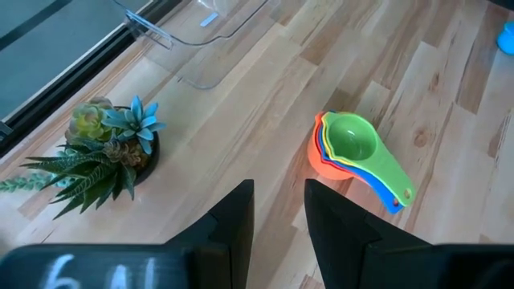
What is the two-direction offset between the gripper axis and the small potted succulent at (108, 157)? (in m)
Left 0.157 m, down 0.040 m.
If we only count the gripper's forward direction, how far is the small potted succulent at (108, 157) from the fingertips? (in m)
0.135 m.
